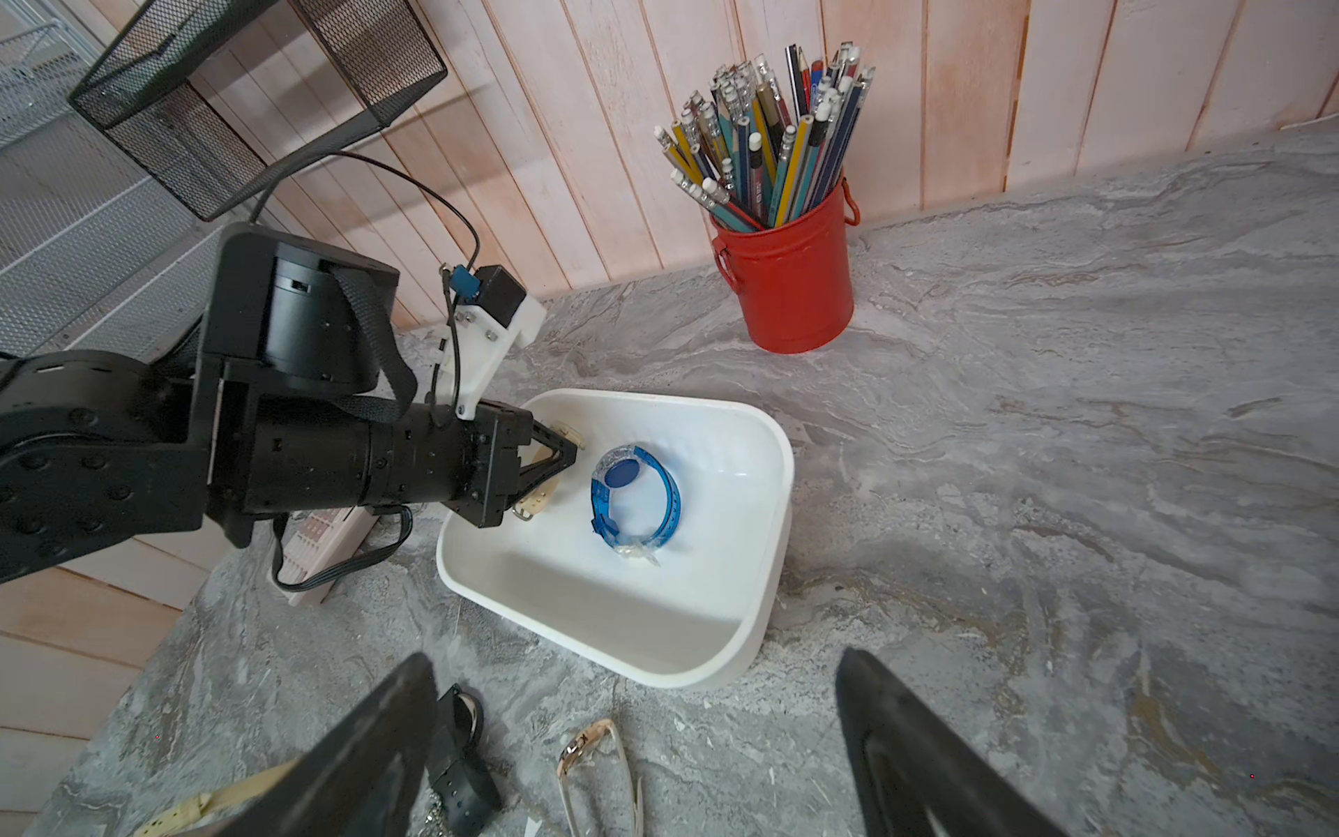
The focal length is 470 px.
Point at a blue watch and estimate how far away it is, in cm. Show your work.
Pixel: (621, 463)
Edge pixels: (593, 474), (675, 530)
Apparent size = √((675 − 593)² + (530 − 474)²) = 99 px
Actual size ≈ 7.8 cm
Depth = focal length × actual size / apparent size = 470 × 7.8 / 99 = 37.0 cm
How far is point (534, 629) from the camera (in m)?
0.274
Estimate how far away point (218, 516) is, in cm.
20.8
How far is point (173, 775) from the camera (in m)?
0.423
